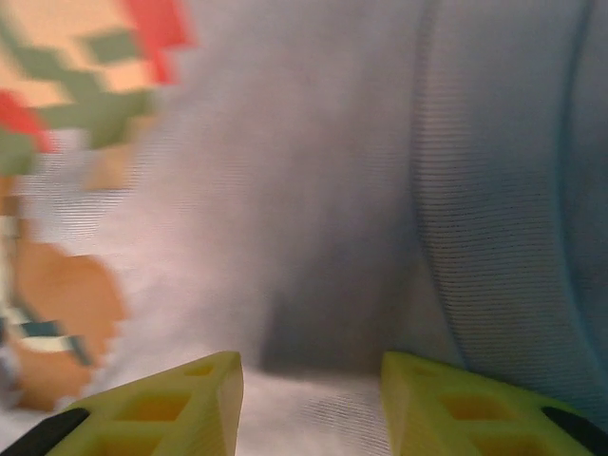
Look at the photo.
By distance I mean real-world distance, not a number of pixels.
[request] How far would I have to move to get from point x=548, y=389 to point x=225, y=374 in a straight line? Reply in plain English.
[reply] The distance of point x=548, y=389 from point x=225, y=374 is about 65mm.
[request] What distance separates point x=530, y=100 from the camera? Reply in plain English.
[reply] In this image, the depth of point x=530, y=100 is roughly 66mm.
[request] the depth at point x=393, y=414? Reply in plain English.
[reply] Point x=393, y=414 appears at a camera distance of 80mm.
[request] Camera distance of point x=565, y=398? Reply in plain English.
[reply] From the look of it, point x=565, y=398 is 72mm from the camera.
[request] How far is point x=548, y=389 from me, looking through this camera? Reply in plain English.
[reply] The depth of point x=548, y=389 is 73mm.
